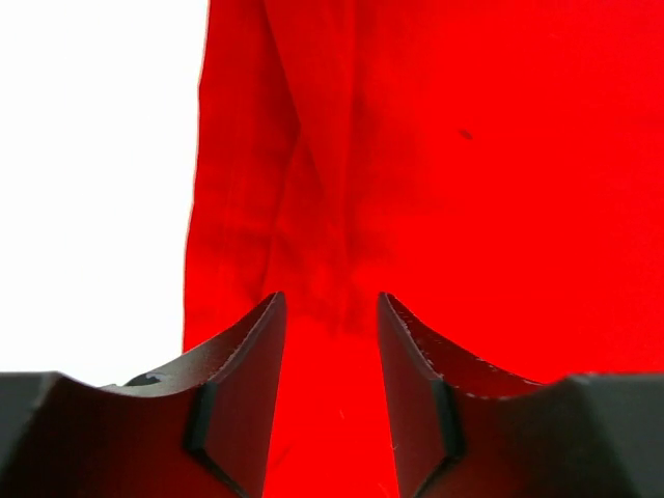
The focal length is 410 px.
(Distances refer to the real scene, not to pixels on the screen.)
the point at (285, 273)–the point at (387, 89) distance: 87 millimetres
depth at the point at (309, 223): 174 millimetres
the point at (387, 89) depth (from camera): 156 millimetres
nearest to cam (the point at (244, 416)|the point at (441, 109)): the point at (244, 416)
